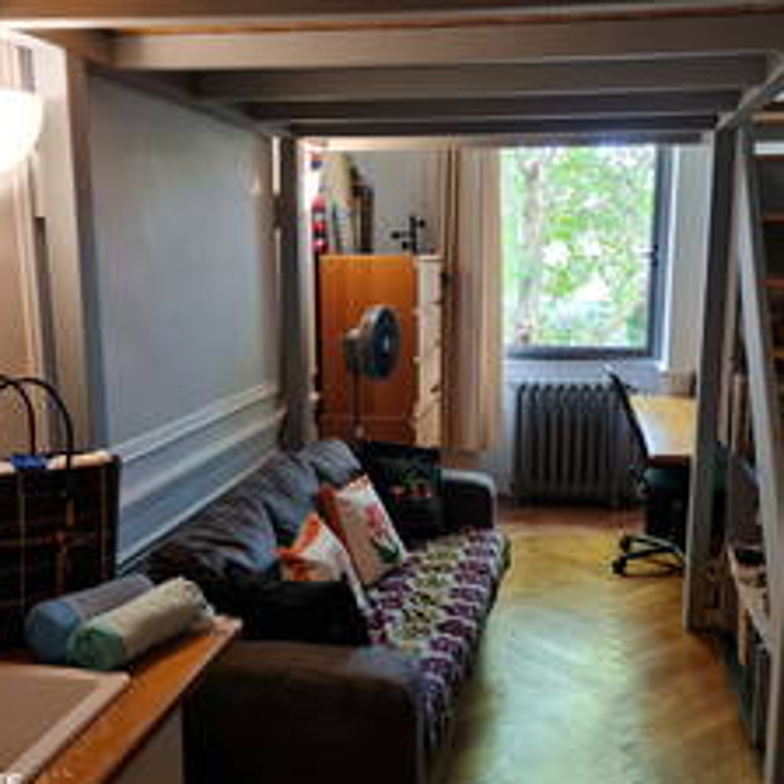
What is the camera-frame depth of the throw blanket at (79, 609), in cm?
175.2
